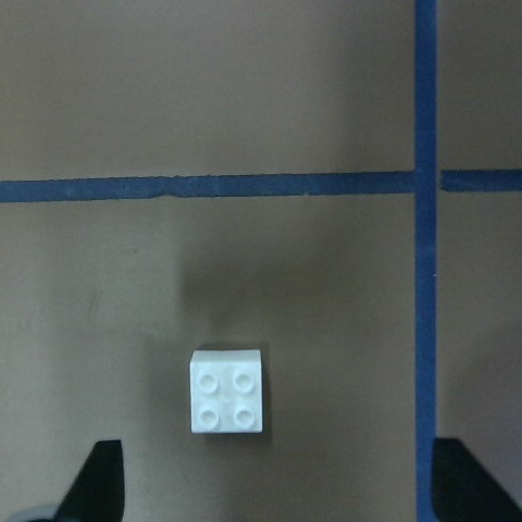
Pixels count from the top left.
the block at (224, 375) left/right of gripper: Left
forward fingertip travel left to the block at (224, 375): 2.4 inches
